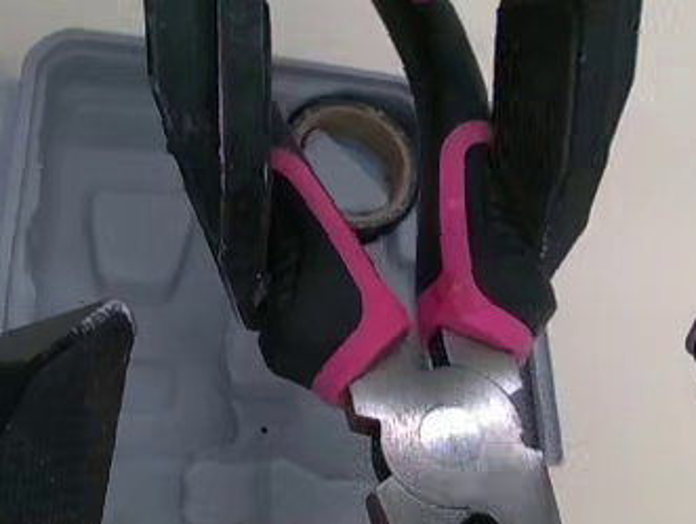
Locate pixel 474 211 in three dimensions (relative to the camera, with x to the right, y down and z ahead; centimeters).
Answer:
(2.0, -0.8, 12.8)

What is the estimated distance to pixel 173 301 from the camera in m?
0.22

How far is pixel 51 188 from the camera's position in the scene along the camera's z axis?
21.9 centimetres

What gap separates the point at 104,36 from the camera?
224 millimetres

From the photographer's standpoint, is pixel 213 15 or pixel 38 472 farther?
pixel 213 15

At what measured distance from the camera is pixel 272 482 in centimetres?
20.2

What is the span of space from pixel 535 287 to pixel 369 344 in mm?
27

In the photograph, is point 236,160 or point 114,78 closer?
point 236,160

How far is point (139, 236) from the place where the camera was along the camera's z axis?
22.0 centimetres

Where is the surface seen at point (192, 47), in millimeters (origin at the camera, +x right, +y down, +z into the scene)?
(-20, -28, 108)

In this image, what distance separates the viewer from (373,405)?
0.12 meters

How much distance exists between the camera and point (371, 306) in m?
0.12

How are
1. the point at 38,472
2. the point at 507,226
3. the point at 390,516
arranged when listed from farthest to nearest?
the point at 507,226 > the point at 390,516 > the point at 38,472

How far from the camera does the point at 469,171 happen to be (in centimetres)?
13.3

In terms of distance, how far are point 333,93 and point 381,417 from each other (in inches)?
5.81

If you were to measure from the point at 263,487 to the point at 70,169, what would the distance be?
0.10 metres

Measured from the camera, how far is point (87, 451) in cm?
8.4

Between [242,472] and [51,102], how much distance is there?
0.11 meters

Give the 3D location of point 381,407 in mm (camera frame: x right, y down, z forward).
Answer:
(5, 20, 114)

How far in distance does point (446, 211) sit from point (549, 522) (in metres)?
0.05

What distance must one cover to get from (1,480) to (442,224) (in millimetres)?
78

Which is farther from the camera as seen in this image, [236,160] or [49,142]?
[49,142]

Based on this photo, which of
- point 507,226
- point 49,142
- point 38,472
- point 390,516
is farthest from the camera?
point 49,142
